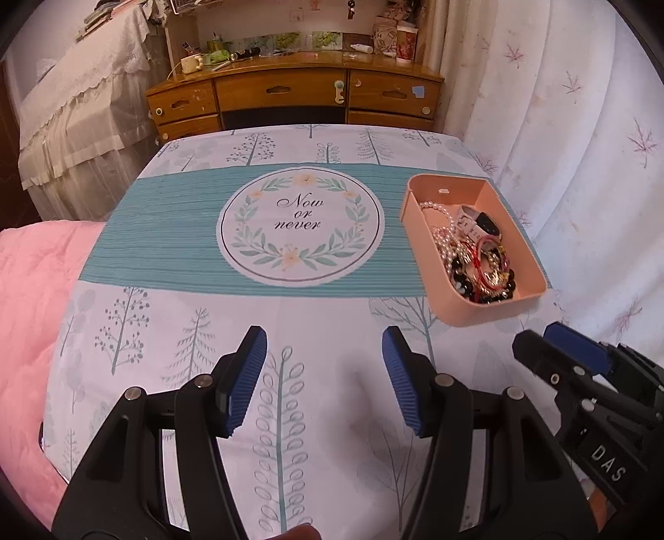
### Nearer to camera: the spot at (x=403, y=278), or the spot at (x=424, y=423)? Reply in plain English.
the spot at (x=424, y=423)

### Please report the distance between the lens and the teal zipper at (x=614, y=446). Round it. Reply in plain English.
The camera can't see the teal zipper from here.

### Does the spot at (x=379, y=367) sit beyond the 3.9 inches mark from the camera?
yes

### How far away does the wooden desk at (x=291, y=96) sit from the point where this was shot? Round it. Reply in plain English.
It's about 31 inches away.

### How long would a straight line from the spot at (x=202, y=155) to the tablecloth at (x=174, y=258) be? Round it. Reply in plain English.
Roughly 10 inches.

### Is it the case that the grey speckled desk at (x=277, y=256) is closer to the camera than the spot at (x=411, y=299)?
I can't see the grey speckled desk here.

